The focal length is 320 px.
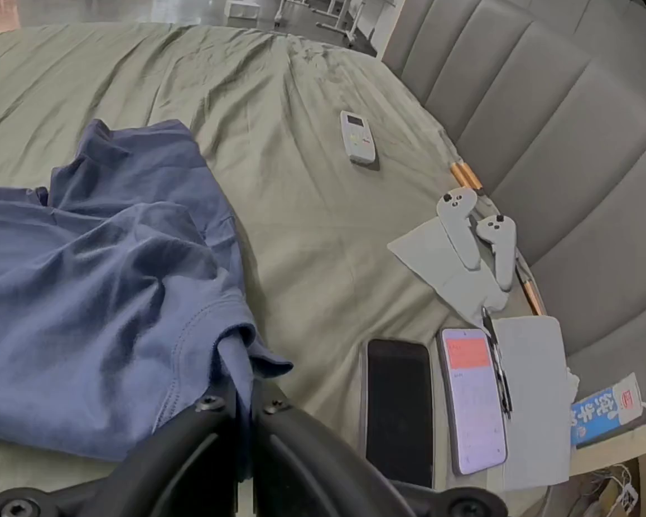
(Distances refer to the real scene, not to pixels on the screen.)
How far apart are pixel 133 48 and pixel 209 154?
0.434 m

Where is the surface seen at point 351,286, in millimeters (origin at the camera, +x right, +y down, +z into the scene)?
(31, 30, 333)

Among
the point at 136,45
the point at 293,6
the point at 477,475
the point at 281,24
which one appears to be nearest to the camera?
the point at 477,475

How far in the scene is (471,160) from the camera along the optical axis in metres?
0.612

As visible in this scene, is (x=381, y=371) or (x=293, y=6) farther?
(x=293, y=6)

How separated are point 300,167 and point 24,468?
446 millimetres

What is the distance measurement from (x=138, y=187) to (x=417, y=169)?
0.444 metres

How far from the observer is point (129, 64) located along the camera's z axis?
450 millimetres

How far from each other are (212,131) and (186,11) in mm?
3197

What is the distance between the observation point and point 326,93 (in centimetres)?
59.3

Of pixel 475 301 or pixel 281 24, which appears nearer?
pixel 475 301

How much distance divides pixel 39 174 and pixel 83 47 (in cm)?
46.6

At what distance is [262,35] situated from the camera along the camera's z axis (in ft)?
2.451

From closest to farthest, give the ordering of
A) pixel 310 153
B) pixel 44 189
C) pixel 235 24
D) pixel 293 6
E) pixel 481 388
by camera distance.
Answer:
pixel 44 189 < pixel 481 388 < pixel 310 153 < pixel 235 24 < pixel 293 6

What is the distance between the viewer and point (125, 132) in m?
0.305

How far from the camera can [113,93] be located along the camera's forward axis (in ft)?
1.257

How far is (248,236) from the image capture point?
322 mm

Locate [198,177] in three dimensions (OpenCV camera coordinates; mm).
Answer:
(-132, -89, 316)

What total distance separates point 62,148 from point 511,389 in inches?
24.76

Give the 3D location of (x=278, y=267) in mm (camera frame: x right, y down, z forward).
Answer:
(-44, 9, 314)

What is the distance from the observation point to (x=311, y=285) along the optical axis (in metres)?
0.316

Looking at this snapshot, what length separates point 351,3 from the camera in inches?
130.42

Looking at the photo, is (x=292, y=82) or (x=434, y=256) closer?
(x=434, y=256)
